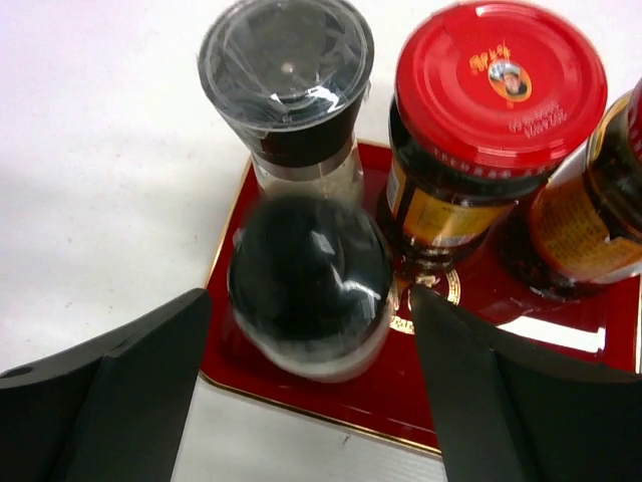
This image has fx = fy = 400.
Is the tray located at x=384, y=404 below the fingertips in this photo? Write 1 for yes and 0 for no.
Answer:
1.
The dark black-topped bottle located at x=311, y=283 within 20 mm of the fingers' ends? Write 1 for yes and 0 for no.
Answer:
0
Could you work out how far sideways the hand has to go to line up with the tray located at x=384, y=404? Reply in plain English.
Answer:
Maybe 40 mm to the right.
